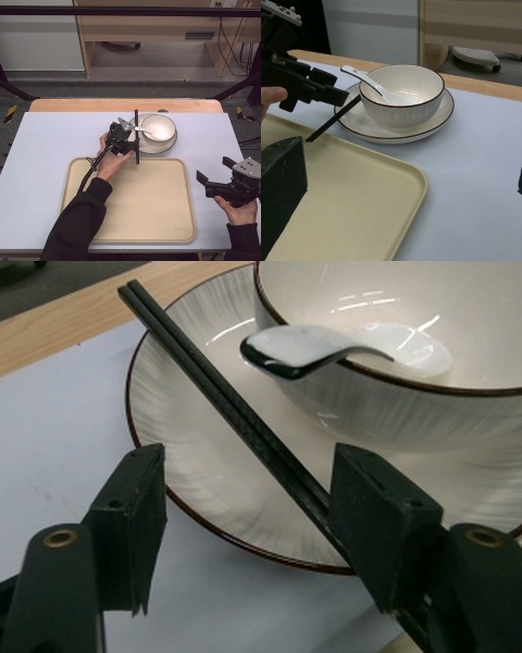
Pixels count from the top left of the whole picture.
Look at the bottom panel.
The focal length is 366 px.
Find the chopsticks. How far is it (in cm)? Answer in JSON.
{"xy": [225, 406], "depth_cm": 14.3}
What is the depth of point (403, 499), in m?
0.069
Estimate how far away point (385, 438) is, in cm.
11.8
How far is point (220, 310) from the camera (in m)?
0.204
